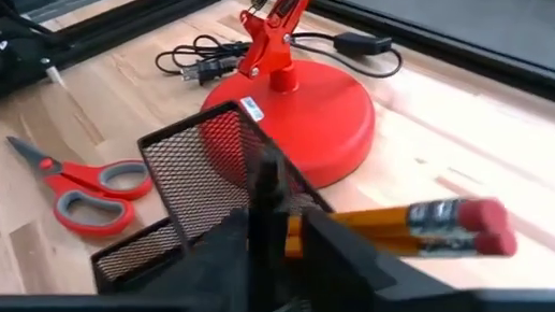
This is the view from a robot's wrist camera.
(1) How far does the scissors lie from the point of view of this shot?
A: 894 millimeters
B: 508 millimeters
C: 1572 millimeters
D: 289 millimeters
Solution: D
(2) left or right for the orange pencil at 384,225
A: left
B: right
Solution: B
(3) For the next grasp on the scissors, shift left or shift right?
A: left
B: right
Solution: A
